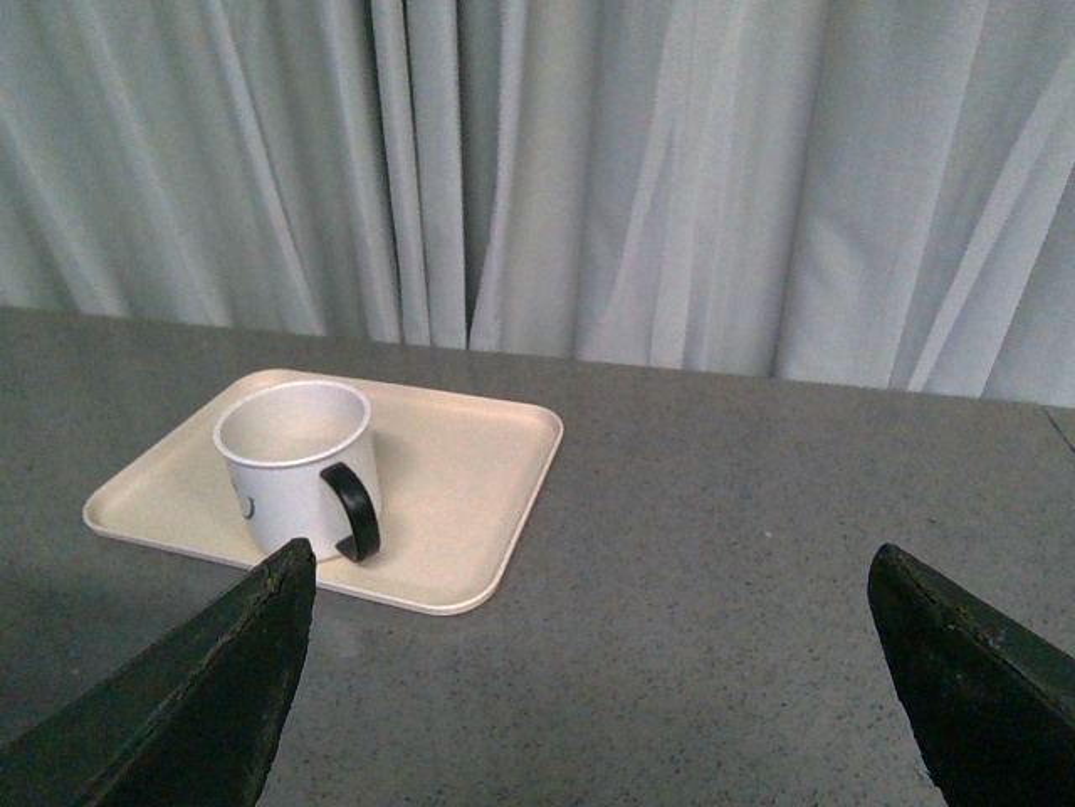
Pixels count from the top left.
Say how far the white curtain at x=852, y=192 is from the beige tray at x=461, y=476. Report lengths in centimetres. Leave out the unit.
36.2

